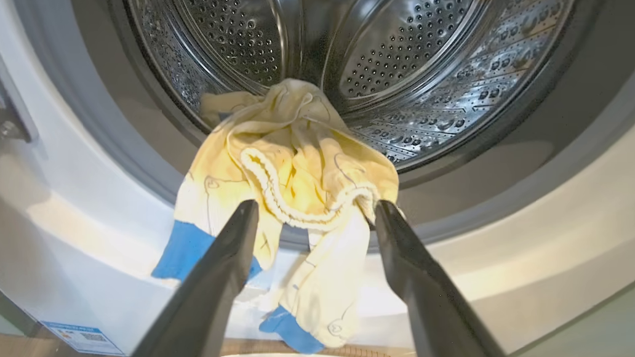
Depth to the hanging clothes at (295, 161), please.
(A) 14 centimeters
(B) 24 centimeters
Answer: (B)
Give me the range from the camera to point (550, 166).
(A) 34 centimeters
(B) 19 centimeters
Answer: (B)
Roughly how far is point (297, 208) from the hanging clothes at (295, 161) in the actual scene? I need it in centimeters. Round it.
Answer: 4 centimeters
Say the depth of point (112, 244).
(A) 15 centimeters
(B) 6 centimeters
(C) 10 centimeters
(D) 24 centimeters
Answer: (D)
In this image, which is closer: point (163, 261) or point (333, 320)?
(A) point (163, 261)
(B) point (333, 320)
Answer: (A)
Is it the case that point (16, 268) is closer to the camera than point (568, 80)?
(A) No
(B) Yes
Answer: (A)
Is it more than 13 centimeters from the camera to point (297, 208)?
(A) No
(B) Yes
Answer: (B)
